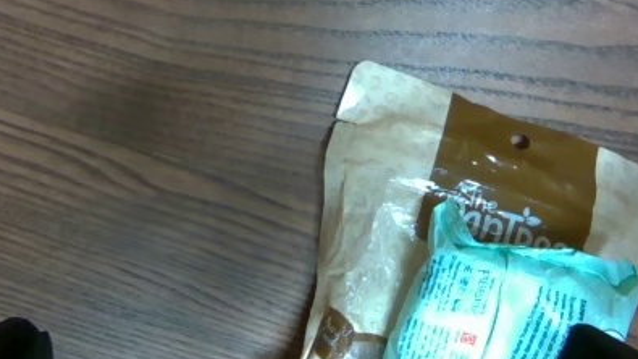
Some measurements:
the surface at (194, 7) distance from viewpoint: 22 cm
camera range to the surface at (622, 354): 8 cm
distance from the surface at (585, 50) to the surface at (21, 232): 26 cm
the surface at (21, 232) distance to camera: 23 cm
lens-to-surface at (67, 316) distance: 24 cm
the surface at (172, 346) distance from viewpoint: 25 cm
